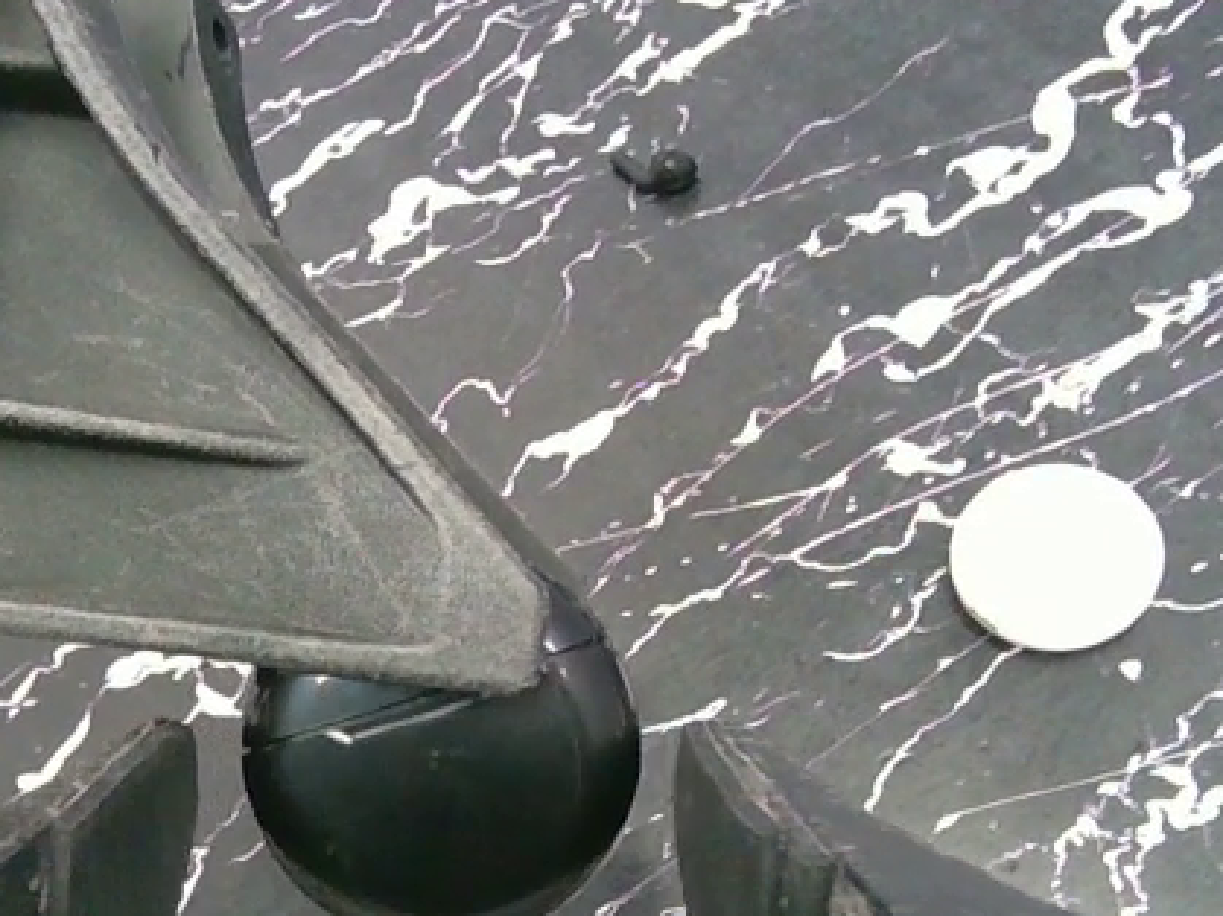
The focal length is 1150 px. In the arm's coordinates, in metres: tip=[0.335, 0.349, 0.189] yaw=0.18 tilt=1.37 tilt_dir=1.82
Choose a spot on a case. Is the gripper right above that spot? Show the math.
Case: at (442, 806)
Spot straight below the gripper: (436, 738)
Gap right in the picture ≈ 0.005 m
Gap up in the picture ≈ -0.013 m
Picture right, in the arm's axes = (cos(yaw), sin(yaw)) = (cos(0.18), sin(0.18)) = (0.984, 0.179)
Picture up, in the arm's axes = (-sin(yaw), cos(yaw)) = (-0.179, 0.984)
Move = gap right × picture right + gap up × picture up = 0.005 × (0.984, 0.179) + (-0.013) × (-0.179, 0.984) = (0.007, -0.012) m
Goal = tip + move = (0.335, 0.349) + (0.007, -0.012) = (0.342, 0.337) m
Length of the move = √(0.007² + (-0.012)²) = 0.014 m
Lined up (within 0.02 m)? 0.014 < 0.02, so yes
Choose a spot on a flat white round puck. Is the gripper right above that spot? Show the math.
Flat white round puck: at (1058, 552)
Spot straight below the gripper: (436, 738)
Gap right in the picture ≈ 0.113 m
Gap up in the picture ≈ 0.091 m
Picture right, in the arm's axes = (cos(yaw), sin(yaw)) = (cos(0.18), sin(0.18)) = (0.984, 0.179)
Picture up, in the arm's axes = (-sin(yaw), cos(yaw)) = (-0.179, 0.984)
Move = gap right × picture right + gap up × picture up = 0.113 × (0.984, 0.179) + 0.091 × (-0.179, 0.984) = (0.095, 0.110) m
Goal = tip + move = (0.335, 0.349) + (0.095, 0.110) = (0.430, 0.459) m
Length of the move = √(0.095² + 0.110²) = 0.145 m
Lined up (within 0.02 m)? 0.145 ≥ 0.02, so no
